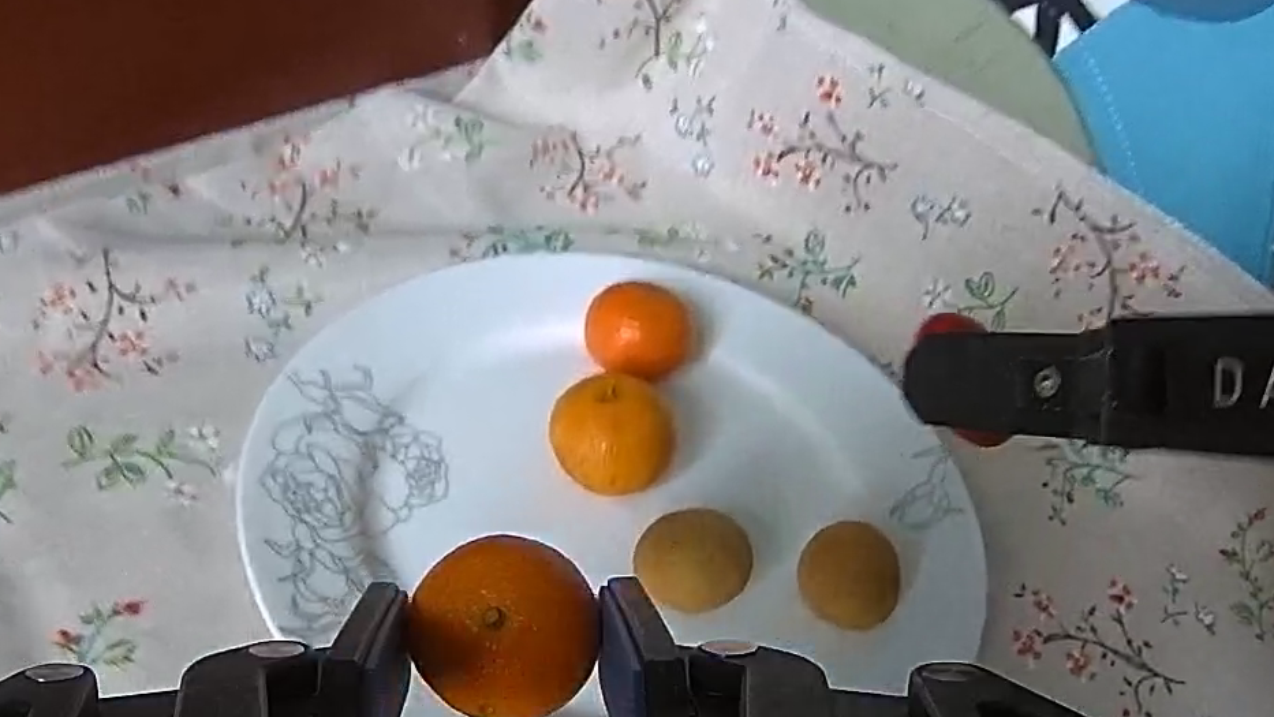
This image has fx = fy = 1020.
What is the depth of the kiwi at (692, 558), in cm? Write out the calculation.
True size ≈ 2.6 cm
Endpoints: (670, 514), (717, 608)
Size in pixels = √((717 − 670)² + (608 − 514)²) = 105 px
Distance from the camera = focal length × true size / size in pixels = 1020 × 2.6 / 105 = 25.3 cm
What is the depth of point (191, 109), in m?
0.363
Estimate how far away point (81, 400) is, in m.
0.285
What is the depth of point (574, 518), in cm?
27.3
